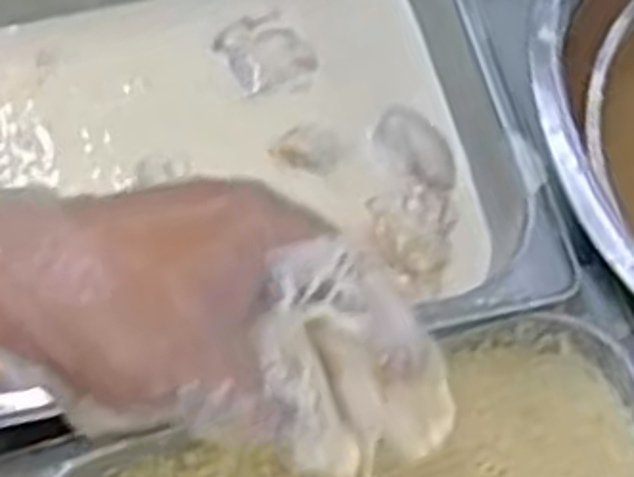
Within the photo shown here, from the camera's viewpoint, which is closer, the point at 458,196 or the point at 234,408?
the point at 234,408

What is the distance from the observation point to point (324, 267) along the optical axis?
1.241ft

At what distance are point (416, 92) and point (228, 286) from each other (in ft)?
0.982

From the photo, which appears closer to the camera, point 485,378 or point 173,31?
point 485,378

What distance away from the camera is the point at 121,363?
1.142 ft

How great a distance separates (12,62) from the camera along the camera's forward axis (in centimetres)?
64.3

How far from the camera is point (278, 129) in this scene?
635 millimetres

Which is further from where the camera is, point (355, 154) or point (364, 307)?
point (355, 154)

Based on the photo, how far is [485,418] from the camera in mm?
589

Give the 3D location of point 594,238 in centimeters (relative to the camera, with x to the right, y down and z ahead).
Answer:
(12.7, 0.0, 53.2)

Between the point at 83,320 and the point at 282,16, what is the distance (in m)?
0.354

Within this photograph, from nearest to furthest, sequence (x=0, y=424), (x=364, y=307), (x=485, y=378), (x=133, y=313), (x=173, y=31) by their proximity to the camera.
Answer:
1. (x=133, y=313)
2. (x=364, y=307)
3. (x=0, y=424)
4. (x=485, y=378)
5. (x=173, y=31)

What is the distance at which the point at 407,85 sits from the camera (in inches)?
25.09

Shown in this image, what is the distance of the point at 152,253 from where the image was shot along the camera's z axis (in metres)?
0.359

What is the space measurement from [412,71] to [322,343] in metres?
0.279

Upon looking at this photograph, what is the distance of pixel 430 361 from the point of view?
15.59 inches

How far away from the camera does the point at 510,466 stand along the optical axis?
0.584 meters

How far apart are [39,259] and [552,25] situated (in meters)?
0.328

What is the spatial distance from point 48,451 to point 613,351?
0.914 feet

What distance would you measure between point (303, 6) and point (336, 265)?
317mm

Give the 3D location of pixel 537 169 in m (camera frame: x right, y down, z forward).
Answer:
(0.107, -0.034, 0.564)

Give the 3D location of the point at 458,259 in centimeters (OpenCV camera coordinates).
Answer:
(7.5, 1.1, 61.3)

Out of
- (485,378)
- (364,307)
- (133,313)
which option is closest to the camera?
(133,313)
